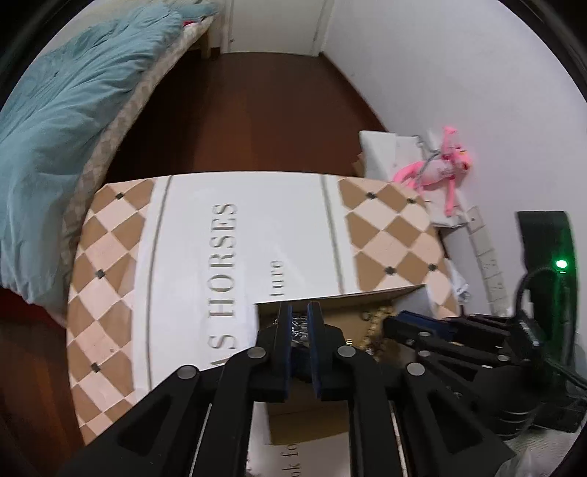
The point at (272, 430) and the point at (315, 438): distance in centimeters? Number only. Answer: 5
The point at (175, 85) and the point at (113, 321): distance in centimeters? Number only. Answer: 167
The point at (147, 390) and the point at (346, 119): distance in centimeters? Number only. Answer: 147
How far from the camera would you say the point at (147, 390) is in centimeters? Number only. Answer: 17
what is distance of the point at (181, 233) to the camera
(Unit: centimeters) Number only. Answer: 25
